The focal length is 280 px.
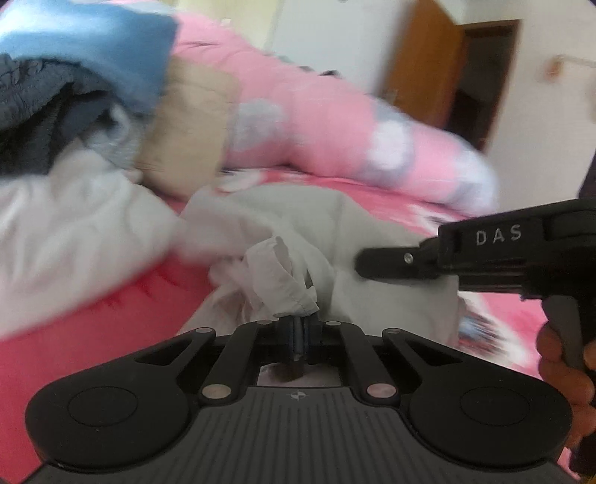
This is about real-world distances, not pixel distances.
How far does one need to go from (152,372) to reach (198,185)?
0.35 m

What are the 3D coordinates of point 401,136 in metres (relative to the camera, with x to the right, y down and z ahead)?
(0.228, -0.245, 0.569)

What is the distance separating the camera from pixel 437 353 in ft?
0.26

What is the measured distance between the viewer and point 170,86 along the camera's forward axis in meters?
0.34

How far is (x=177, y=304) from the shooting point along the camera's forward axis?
225 mm

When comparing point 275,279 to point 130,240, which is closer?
point 275,279

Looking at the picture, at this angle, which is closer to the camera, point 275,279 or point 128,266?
point 275,279

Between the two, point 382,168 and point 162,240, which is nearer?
point 162,240

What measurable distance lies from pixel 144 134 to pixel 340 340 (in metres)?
0.29

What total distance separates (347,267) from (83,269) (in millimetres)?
203

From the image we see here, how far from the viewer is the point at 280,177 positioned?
52.5cm

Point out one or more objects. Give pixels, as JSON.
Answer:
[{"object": "white garment", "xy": [283, 276]}]

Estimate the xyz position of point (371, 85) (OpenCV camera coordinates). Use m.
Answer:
(0.604, -1.344, 2.037)

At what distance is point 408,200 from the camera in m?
0.70

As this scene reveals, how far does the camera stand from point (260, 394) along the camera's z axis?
0.199 feet

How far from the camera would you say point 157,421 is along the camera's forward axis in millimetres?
46

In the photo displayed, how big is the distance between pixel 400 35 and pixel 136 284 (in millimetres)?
2617

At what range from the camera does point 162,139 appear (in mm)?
337
